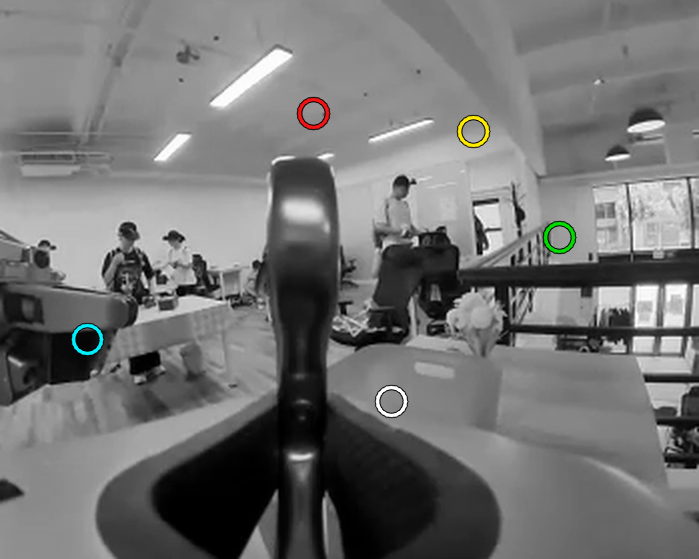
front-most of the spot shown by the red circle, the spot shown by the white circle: The spot shown by the white circle.
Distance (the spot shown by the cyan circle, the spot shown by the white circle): 1.7 feet.
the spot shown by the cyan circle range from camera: 0.7 feet.
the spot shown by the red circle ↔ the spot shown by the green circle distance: 20.9 feet.
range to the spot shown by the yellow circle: 16.9 feet.
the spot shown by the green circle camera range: 22.0 feet.
